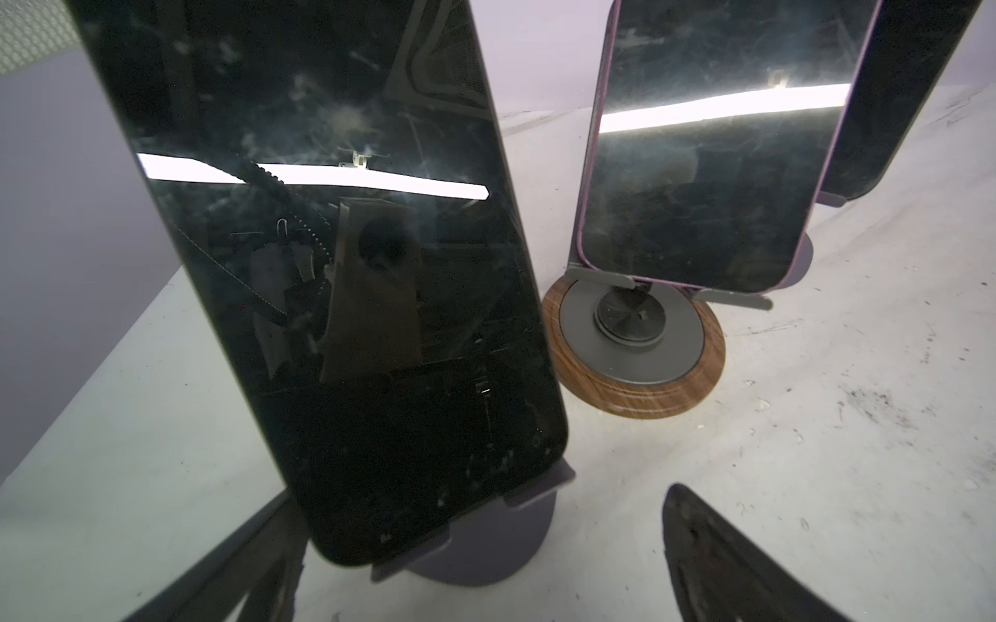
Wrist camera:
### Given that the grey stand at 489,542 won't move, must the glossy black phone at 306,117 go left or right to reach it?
Right

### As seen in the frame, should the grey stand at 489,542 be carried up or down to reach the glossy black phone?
Up

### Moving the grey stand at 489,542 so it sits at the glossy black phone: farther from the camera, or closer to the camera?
Closer

